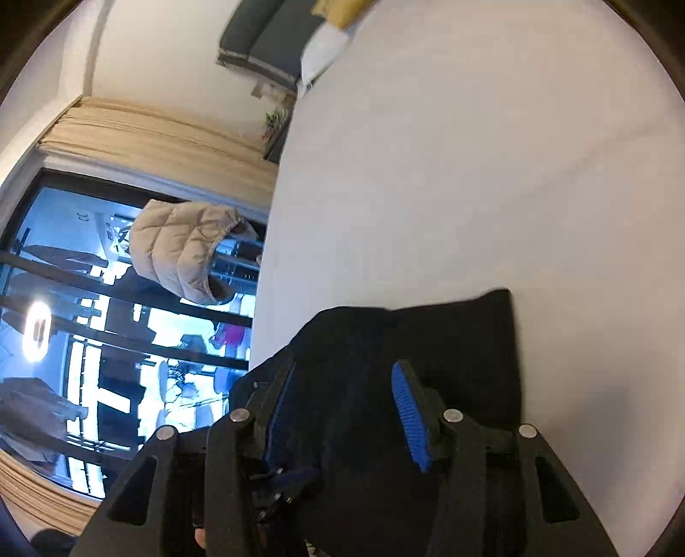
Need the farther of the spot at (299, 237) and the spot at (200, 392) from the camera. Use a full sentence.
Of the spot at (299, 237) and the spot at (200, 392), the one farther from the camera is the spot at (200, 392).

Need the farther of the spot at (393, 203) and the spot at (159, 331) from the camera. Use a full sentence.
Of the spot at (393, 203) and the spot at (159, 331), the one farther from the camera is the spot at (159, 331).

Need the farther of the spot at (226, 190) and the spot at (321, 305) from the camera. Use a full sentence.
Of the spot at (226, 190) and the spot at (321, 305), the one farther from the camera is the spot at (226, 190).

camera to the spot at (388, 244) distance pls
Roughly is fine. Use a full sentence.
The distance between the lens and the spot at (388, 244) is 25 cm.

